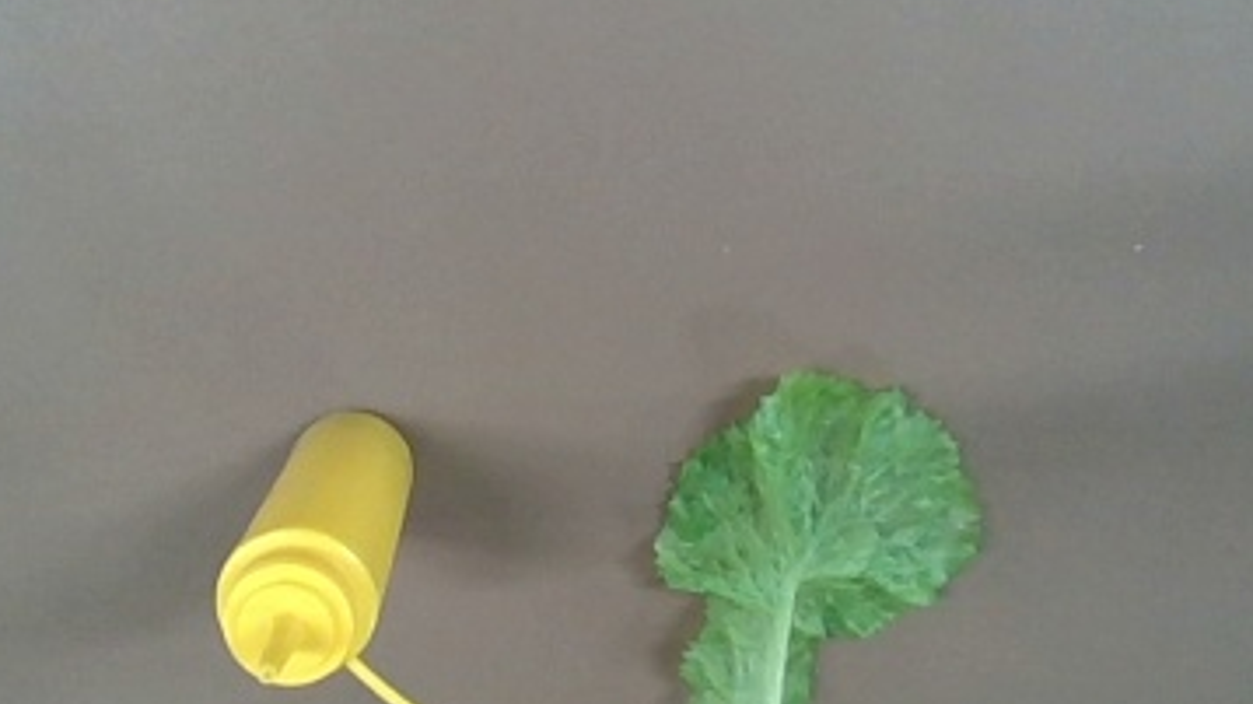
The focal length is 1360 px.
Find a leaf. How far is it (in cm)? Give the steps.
Location: (827, 520)
Opposite edges: (690, 691), (911, 402)
Size in the image = sqrt((911 - 690)**2 + (691 - 402)**2) = 364 px
Physical size ~ 14.2 cm
Distance from the camera = focal length * physical size / size in the image = 1360 * 14.2 / 364 = 53.1 cm
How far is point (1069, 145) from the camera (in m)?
0.499
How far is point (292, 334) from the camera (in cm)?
51.7
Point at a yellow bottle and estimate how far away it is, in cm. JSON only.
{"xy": [306, 579], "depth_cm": 38.5}
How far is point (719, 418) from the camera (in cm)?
52.4
